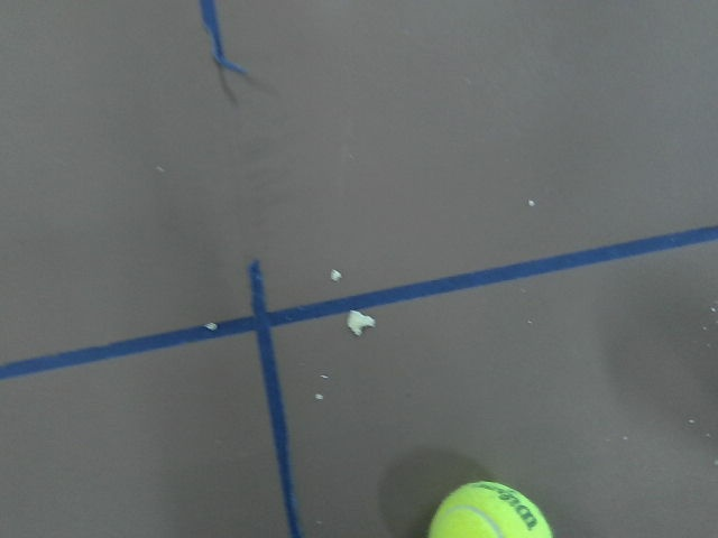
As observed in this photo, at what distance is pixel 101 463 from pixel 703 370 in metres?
0.393

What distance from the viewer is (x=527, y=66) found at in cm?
34.8

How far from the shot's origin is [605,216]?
1.124 ft

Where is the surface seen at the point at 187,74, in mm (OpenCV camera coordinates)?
(-114, -131, 346)

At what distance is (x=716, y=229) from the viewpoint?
343 mm

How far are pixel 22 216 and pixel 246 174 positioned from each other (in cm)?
14.9

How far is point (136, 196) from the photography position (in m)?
0.341

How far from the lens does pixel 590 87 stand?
34.7 centimetres

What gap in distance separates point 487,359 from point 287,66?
23.3cm

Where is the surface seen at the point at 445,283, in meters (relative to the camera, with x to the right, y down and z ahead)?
(0.057, 0.008, 0.339)

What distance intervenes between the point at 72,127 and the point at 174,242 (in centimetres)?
10.3

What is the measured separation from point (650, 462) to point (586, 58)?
0.269 m

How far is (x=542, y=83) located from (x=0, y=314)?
1.268 ft

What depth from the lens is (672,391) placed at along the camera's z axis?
33.7cm

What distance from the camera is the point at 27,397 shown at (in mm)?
333

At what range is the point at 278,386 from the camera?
33.4 cm

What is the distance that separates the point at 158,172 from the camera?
1.121 ft

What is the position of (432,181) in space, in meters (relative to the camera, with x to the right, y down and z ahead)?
(0.048, -0.059, 0.343)
